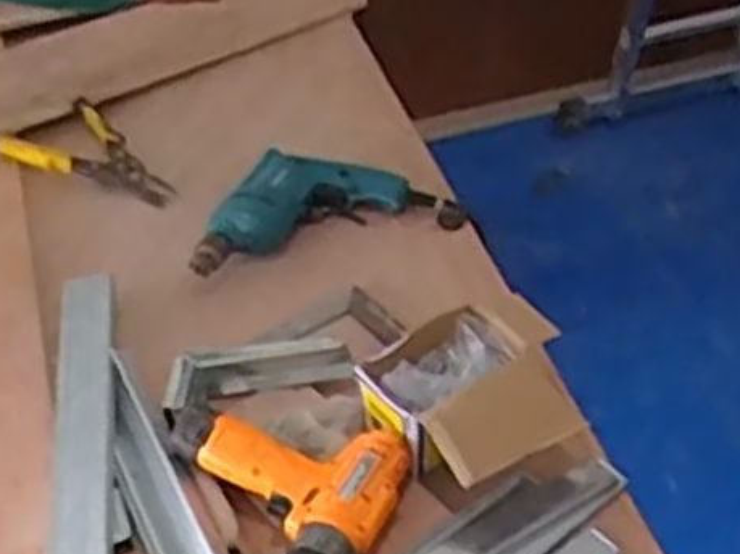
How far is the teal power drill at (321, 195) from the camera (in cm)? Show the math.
Opposite edges: (189, 262), (467, 211)
Actual size: about 31.6 cm
Apparent size = sqrt((467 - 189)^2 + (262 - 211)^2) = 283 px
Focal length: about 1170 px
Distance = focal length * actual size / apparent size = 1170 * 31.6 / 283 = 130.6 cm
